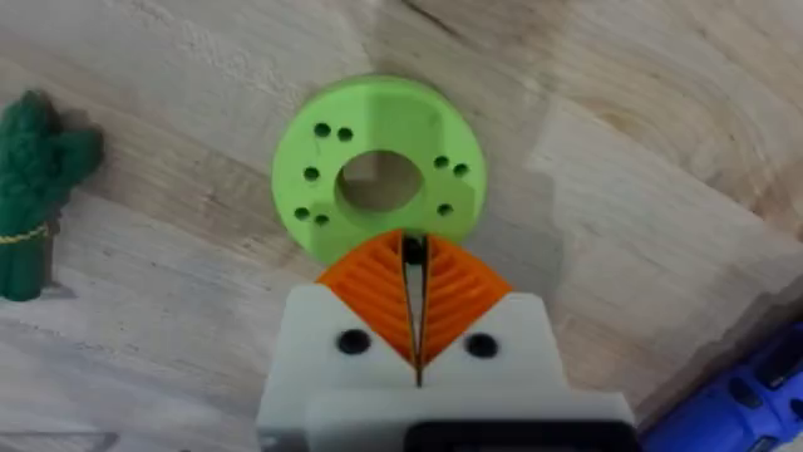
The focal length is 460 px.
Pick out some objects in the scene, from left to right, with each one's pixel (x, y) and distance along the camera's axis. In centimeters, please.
green broccoli toy: [40, 162]; 17.3 cm
green ring with holes: [350, 118]; 17.4 cm
blue toy car: [755, 404]; 24.4 cm

